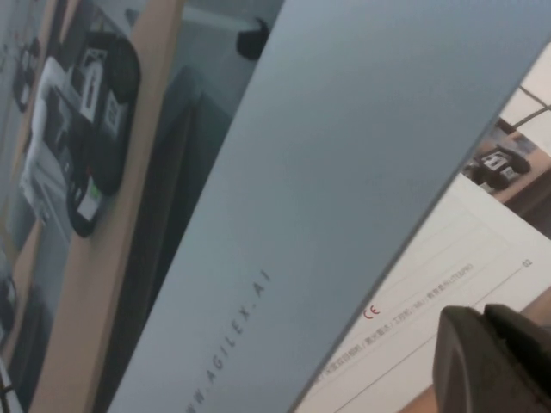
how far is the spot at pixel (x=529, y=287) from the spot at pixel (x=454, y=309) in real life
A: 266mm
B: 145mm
B: 145mm
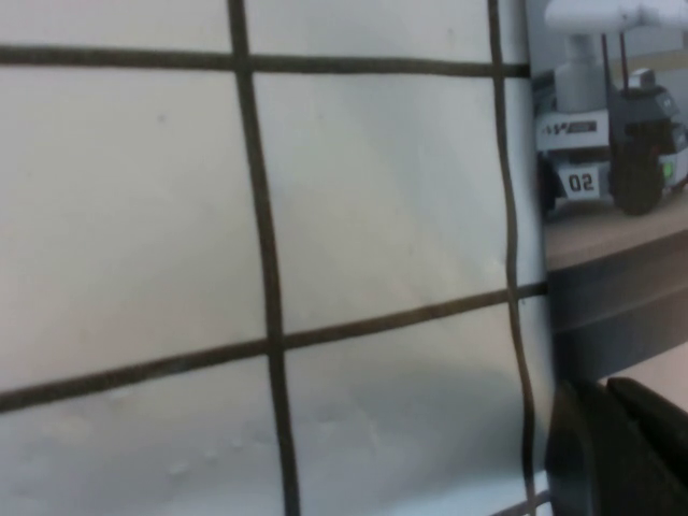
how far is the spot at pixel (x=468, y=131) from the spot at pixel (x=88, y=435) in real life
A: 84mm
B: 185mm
A: 84mm
